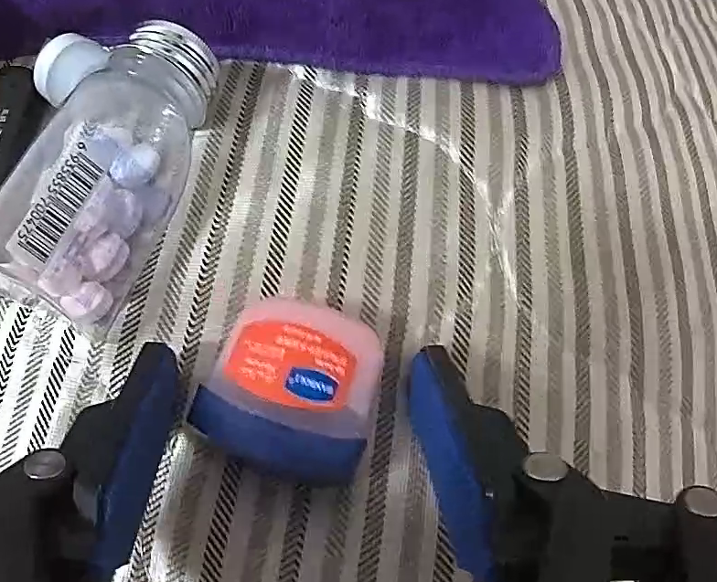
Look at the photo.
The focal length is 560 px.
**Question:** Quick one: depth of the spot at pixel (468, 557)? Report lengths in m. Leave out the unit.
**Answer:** 0.078

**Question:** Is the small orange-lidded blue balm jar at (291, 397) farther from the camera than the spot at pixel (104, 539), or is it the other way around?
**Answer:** small orange-lidded blue balm jar at (291, 397)

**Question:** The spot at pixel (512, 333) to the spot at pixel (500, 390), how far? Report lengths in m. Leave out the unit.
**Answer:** 0.014

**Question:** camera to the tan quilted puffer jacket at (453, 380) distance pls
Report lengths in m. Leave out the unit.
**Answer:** not in the image

